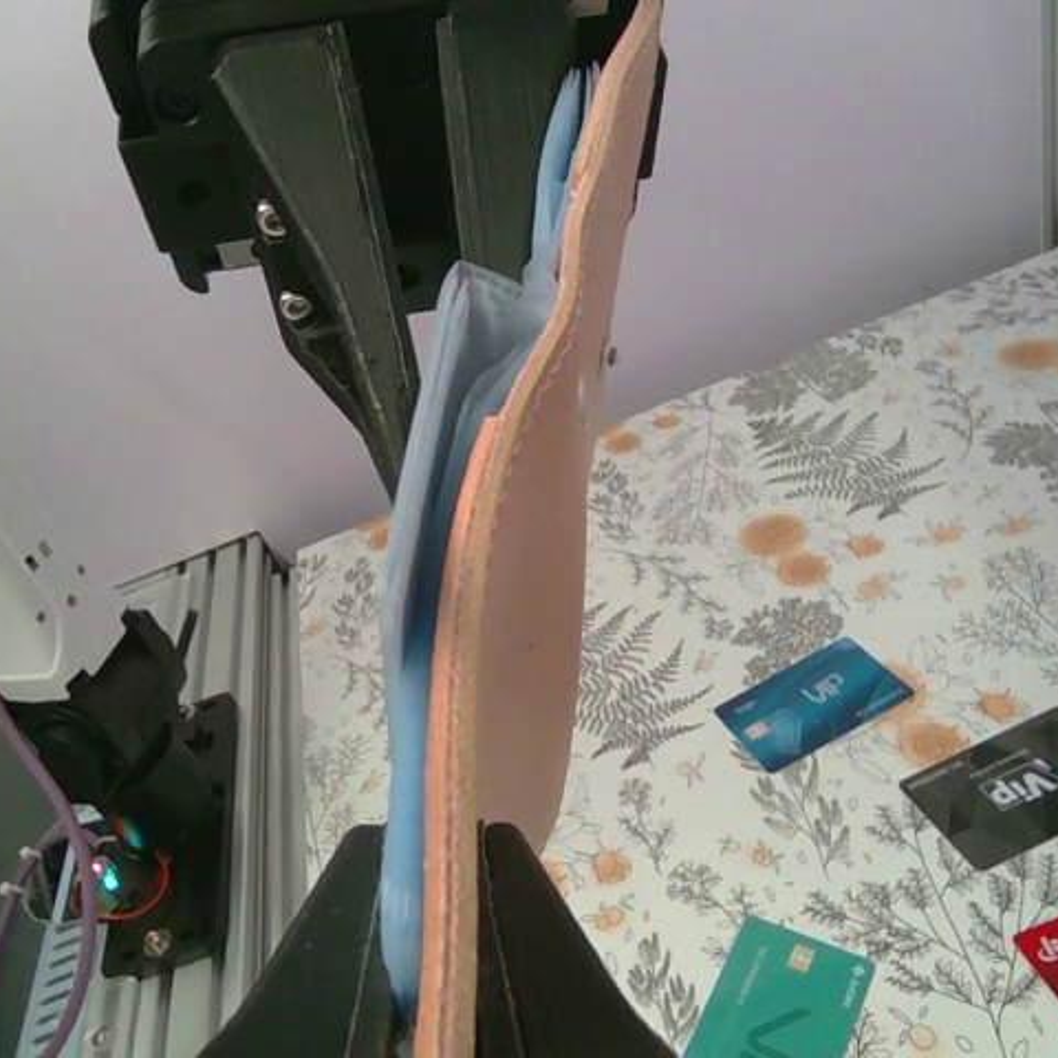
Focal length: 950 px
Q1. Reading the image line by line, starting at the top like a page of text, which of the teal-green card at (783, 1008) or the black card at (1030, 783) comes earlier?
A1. the black card

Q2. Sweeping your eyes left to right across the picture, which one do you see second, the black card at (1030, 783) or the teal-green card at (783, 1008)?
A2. the black card

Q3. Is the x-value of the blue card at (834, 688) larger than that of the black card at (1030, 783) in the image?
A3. no

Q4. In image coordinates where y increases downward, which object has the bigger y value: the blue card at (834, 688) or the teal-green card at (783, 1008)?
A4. the teal-green card

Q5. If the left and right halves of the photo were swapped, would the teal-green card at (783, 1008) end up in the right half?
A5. no

